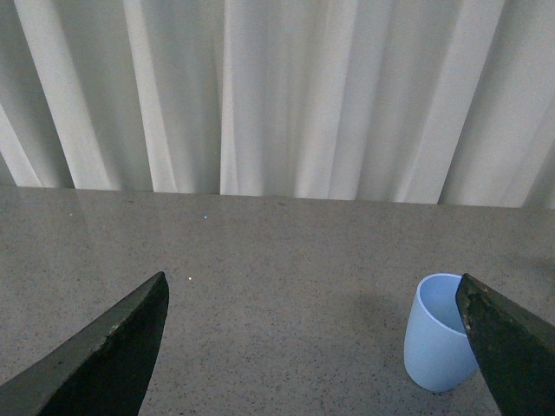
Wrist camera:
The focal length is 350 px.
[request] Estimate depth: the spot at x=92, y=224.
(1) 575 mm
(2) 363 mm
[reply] 1
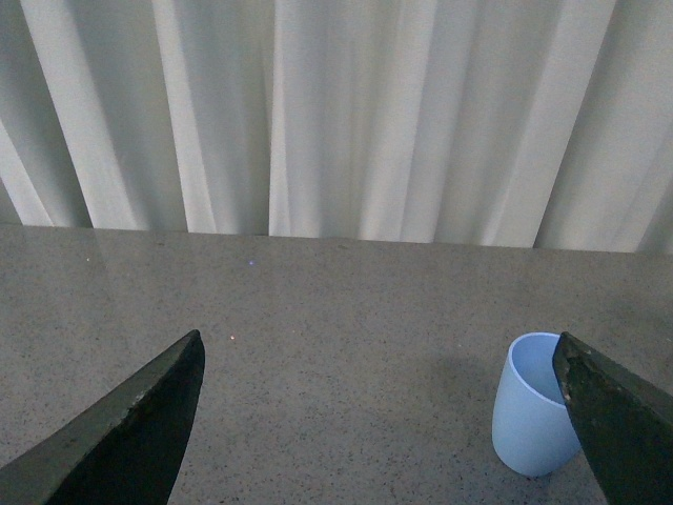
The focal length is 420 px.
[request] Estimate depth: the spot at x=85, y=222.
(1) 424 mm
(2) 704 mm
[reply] 2
